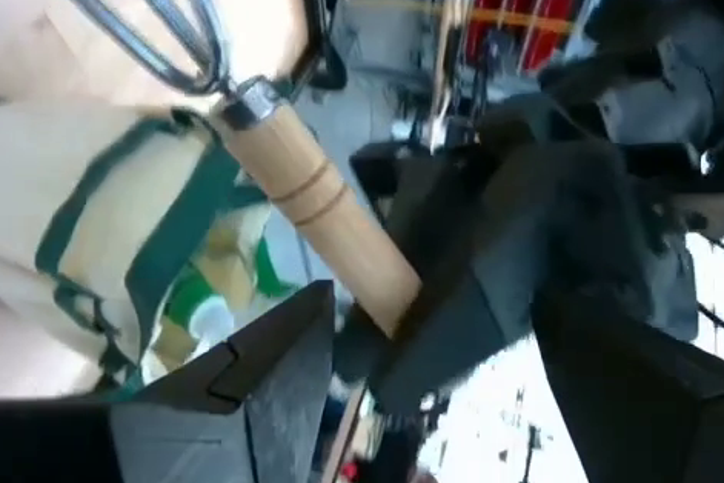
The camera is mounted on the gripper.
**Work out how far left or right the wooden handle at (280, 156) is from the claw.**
left by 1.2 inches

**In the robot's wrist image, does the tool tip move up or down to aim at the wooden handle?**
up

